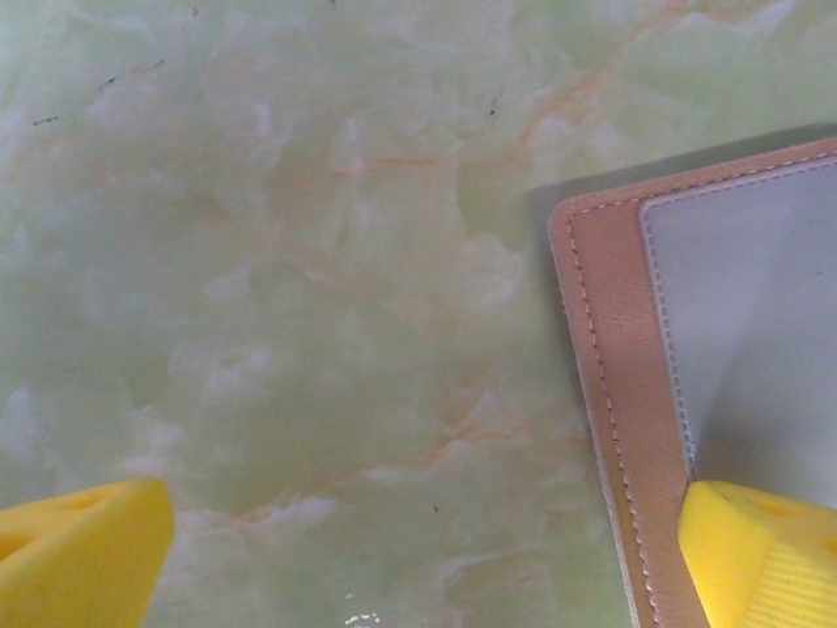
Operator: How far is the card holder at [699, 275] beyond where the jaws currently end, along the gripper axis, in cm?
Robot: That'd be 2.3 cm.
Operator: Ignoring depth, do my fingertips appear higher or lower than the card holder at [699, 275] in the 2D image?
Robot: In the 2D image, the fingertips appear lower than the card holder at [699, 275].
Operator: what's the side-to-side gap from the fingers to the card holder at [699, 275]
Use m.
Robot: I'd say 0.053 m right.
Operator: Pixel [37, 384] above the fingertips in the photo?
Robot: Yes.
